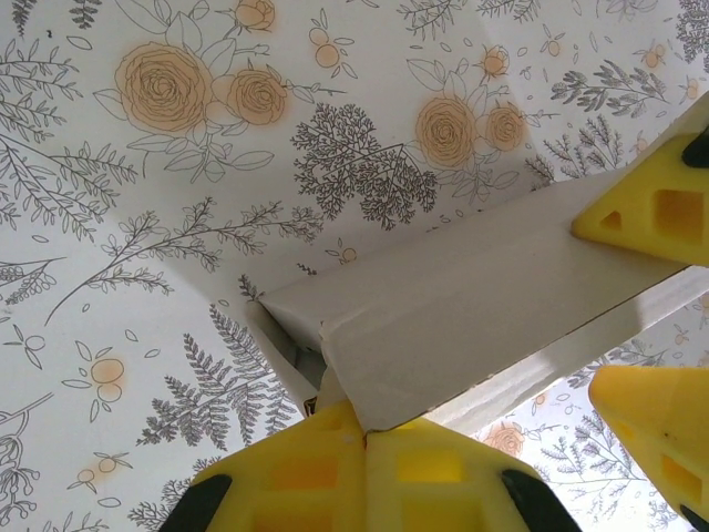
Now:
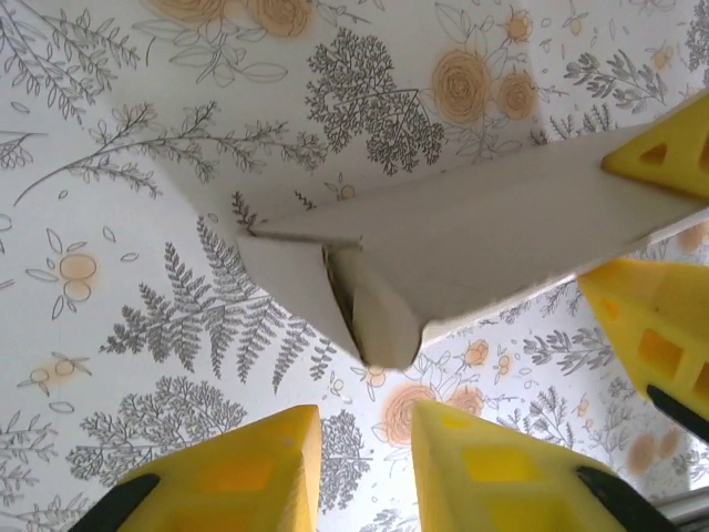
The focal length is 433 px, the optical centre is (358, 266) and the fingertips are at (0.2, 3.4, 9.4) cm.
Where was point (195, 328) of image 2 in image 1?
[222, 409]
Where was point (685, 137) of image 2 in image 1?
[638, 206]
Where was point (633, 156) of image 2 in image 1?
[594, 222]
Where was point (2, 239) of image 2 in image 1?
[38, 357]
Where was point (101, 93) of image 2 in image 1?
[107, 211]
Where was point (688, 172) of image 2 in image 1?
[646, 236]
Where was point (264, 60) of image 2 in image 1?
[250, 149]
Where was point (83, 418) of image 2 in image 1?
[130, 509]
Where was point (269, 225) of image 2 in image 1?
[277, 302]
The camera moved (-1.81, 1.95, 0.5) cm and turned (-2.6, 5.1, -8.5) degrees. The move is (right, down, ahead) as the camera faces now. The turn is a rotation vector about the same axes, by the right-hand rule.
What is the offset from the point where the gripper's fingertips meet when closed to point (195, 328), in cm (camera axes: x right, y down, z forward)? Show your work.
Match in image 1: (222, 409)
Lens distortion: small
Corrected for the turn = (222, 409) rotated by (2.6, -5.1, 8.5) degrees = (162, 367)
Parallax in y = 367 − 328 = 39 px
Pixels from centre = 367 − 266 = 101 px
Depth = (focal length × move down − pixels from centre × move ahead) / parallax = (433 × 1.95 − 101 × 0.5) / 39 = (844.35 − 50.5) / 39 = 793.85 / 39 = 20.4 cm
Right of the camera = (x − centre x) × depth / focal length = (195 − 358) × 20.4 / 433 = -7.7 cm
Down from the camera = (y − centre y) × depth / focal length = (328 − 266) × 20.4 / 433 = 2.9 cm
From the fingertips = (right, down, depth) − fingertips = (-7.7, 2.9, 20.4) − (0.2, 3.4, 9.4) = (-7.9, -0.5, 11.0) cm
Would the fingertips close on that exact spot? no
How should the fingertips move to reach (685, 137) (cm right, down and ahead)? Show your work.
Match in image 1: (638, 206)
Lens distortion: small
Corrected for the turn = (638, 206) rotated by (2.6, -5.1, 8.5) degrees = (594, 227)
Parallax in x = 594 − 685 = -91 px
Pixels from centre = 594 − 358 = 236 px
Depth = (focal length × move right − pixels from centre × move ahead) / parallax = (433 × (-1.81) − 236 × 0.5) / (-91) = (-783.73 − 118) / (-91) = -901.73 / (-91) = 9.9 cm
Right of the camera = (x − centre x) × depth / focal length = (685 − 358) × 9.9 / 433 = 7.5 cm
Down from the camera = (y − centre y) × depth / focal length = (137 − 266) × 9.9 / 433 = -2.9 cm
From the fingertips = (right, down, depth) − fingertips = (7.5, -2.9, 9.9) − (0.2, 3.4, 9.4) = (7.3, -6.3, 0.5) cm
Would the fingertips close on that exact spot? no
